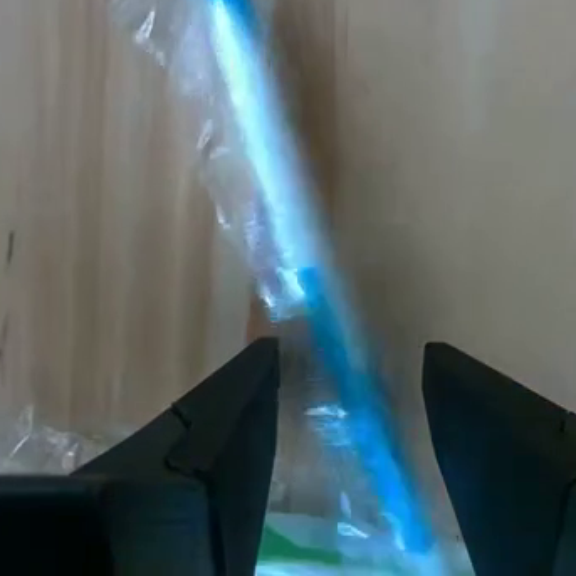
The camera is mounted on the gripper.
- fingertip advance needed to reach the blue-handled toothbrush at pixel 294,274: 0.6 centimetres
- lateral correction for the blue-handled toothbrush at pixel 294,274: left
